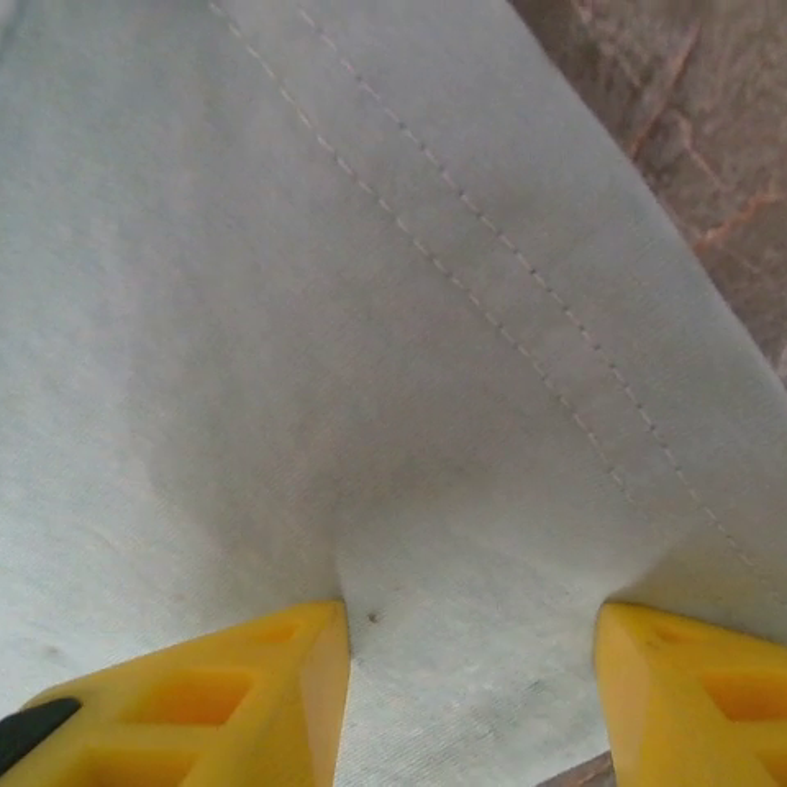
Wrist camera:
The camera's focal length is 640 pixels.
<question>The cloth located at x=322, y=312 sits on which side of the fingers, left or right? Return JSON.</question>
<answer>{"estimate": "left"}</answer>
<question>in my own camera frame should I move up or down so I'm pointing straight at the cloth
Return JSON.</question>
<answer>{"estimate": "up"}</answer>
